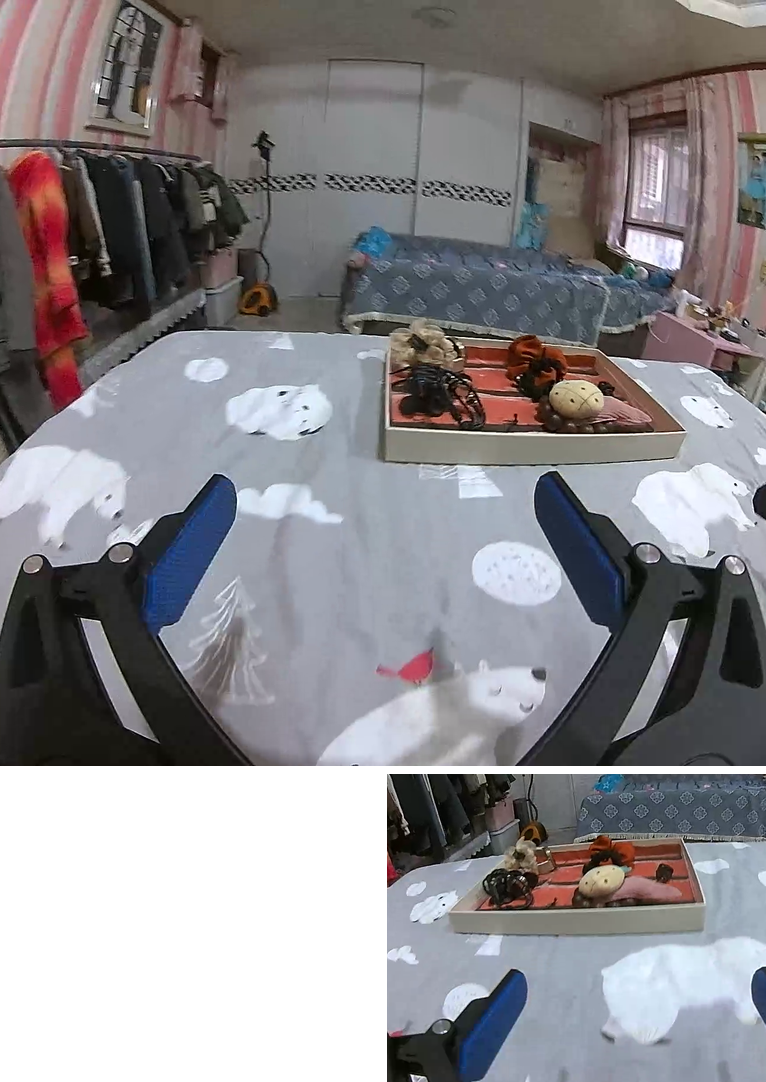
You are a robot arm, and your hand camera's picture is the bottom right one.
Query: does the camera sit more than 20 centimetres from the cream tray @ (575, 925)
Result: Yes.
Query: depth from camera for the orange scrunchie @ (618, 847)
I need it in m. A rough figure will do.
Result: About 0.43 metres.
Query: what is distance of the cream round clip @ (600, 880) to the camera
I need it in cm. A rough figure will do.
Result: Estimated at 33 centimetres.
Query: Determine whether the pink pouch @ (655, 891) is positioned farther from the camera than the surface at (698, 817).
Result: No.
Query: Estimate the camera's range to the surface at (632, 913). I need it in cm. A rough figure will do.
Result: It's about 28 centimetres away.
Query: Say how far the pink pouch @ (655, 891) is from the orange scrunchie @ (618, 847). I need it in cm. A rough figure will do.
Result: Roughly 15 centimetres.
